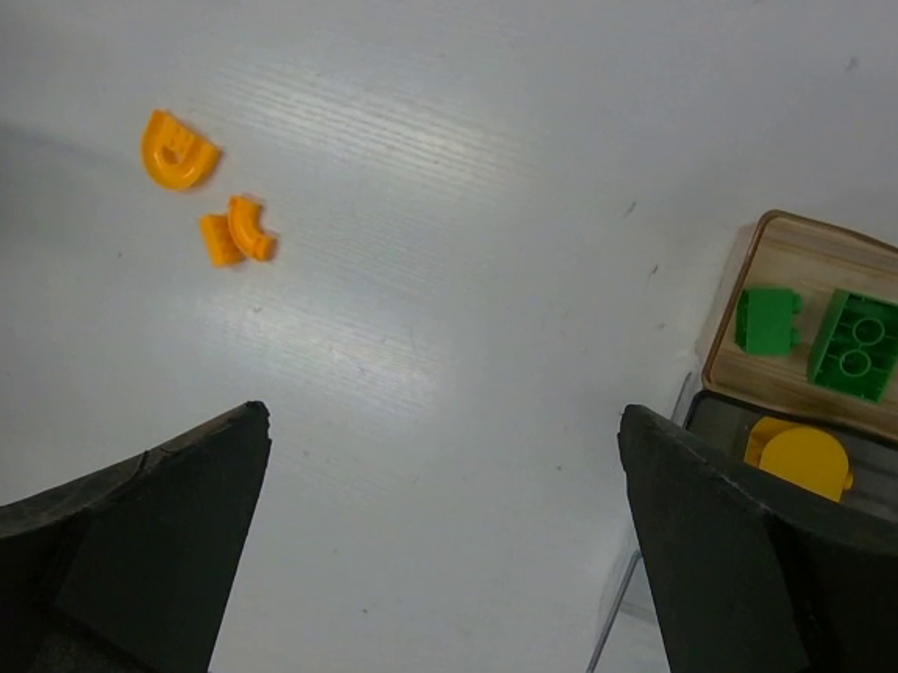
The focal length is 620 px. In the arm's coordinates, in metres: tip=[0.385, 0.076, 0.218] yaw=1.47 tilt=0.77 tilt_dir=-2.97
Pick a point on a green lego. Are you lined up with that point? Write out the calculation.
Green lego: at (865, 330)
Spot straight below the gripper: (550, 325)
Error right in the picture ~ 0.152 m
Error up in the picture ~ 0.004 m
Picture right, in the arm's axes = (cos(yaw), sin(yaw)) = (cos(1.47), sin(1.47)) = (0.101, 0.995)
Picture up, in the arm's axes = (-sin(yaw), cos(yaw)) = (-0.995, 0.101)
Move = error right * picture right + error up * picture up = 0.152 * (0.101, 0.995) + 0.004 * (-0.995, 0.101) = (0.011, 0.152) m
New position = tip + move = (0.385, 0.076) + (0.011, 0.152) = (0.396, 0.228) m
Distance to move = sqrt(0.011**2 + 0.152**2) = 0.152 m
Lined up (within 0.02 m)? 0.152 >= 0.02, so no
